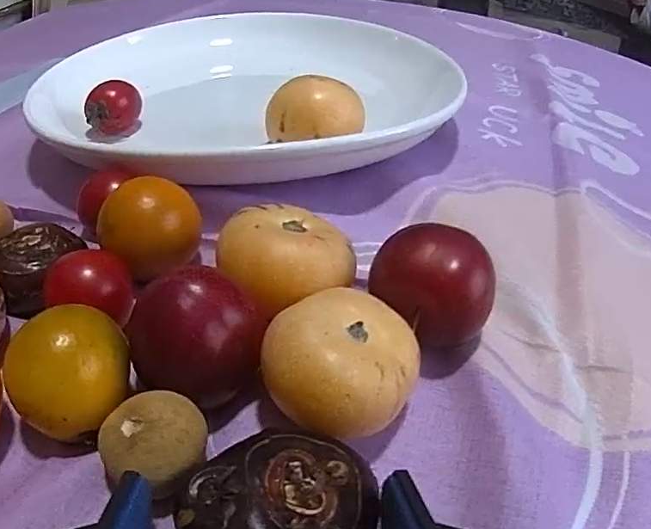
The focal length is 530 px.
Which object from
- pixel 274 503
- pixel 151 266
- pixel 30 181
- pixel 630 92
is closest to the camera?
pixel 274 503

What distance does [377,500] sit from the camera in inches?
4.49

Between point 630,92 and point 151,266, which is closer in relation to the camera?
point 151,266

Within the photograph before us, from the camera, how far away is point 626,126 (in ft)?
1.203

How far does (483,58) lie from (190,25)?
259 mm

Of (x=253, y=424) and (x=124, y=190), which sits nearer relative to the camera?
(x=253, y=424)

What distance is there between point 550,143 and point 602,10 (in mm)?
1098

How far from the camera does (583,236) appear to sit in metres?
0.232

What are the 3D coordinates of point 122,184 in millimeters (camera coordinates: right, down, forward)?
(-73, -31, 182)

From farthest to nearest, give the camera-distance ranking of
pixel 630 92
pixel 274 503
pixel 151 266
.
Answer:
pixel 630 92
pixel 151 266
pixel 274 503

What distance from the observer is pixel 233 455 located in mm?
114

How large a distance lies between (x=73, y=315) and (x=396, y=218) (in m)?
0.142

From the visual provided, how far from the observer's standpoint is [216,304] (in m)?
0.137

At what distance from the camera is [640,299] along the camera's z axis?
20.2 cm

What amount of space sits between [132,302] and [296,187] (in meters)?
0.104

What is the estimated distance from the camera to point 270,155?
20.3 centimetres

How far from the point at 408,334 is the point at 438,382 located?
0.090 feet

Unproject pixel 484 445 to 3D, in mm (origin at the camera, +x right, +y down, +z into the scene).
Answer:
(47, 51, 143)

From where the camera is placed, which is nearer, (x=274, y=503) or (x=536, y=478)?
(x=274, y=503)

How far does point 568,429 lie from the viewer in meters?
0.148

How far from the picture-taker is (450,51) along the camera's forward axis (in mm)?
460

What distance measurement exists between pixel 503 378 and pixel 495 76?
0.328 meters

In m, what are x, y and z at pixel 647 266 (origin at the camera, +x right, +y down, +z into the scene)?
(0.155, -0.006, 0.221)
